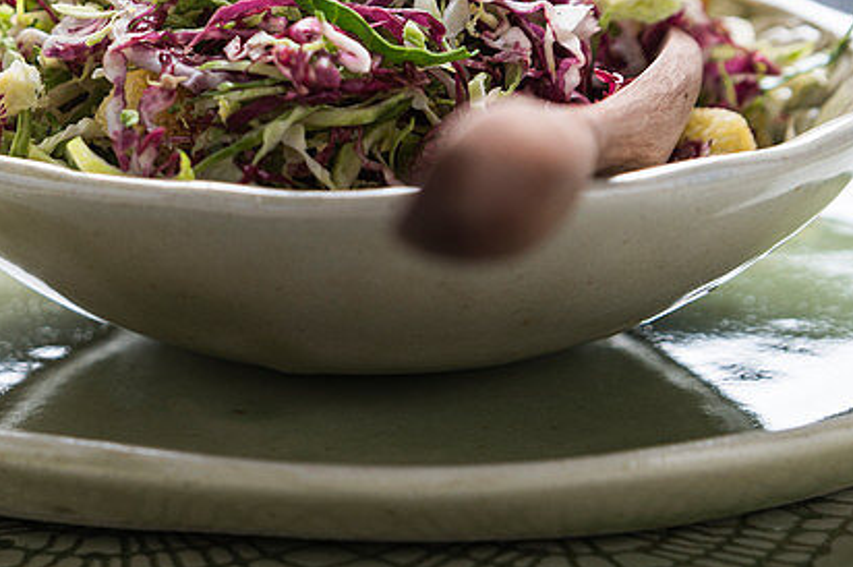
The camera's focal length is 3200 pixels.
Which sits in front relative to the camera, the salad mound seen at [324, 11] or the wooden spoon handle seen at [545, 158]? the wooden spoon handle
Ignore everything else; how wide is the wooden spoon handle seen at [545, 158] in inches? 0.6 in
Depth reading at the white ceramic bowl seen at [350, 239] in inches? 16.4 in
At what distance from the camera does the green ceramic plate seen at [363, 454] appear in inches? 17.0 in
